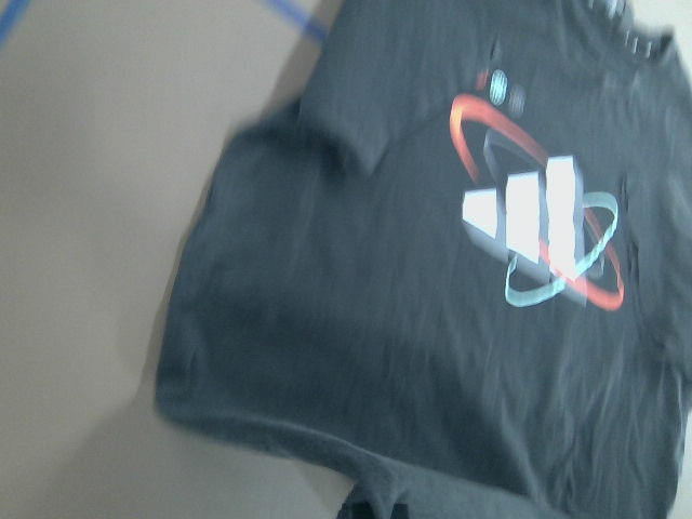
Estimate depth: the point at (503, 302).
39.2 cm.

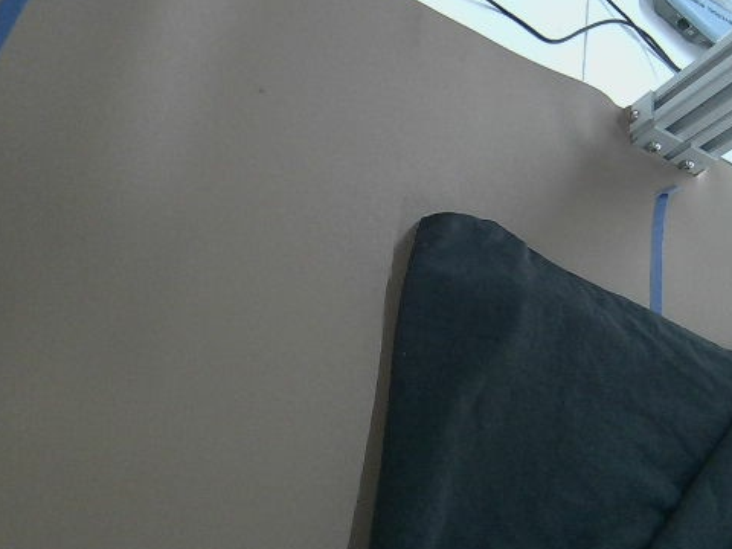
Estimate depth: the point at (630, 456).
39.6 cm.

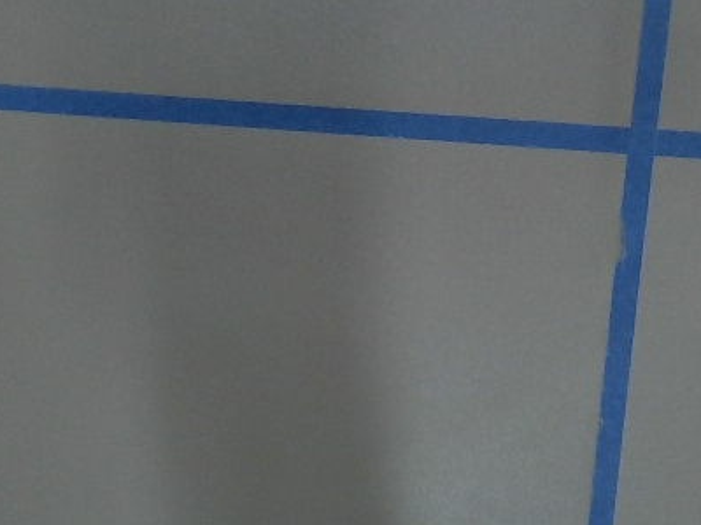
Estimate depth: the point at (460, 478).
32.3 cm.

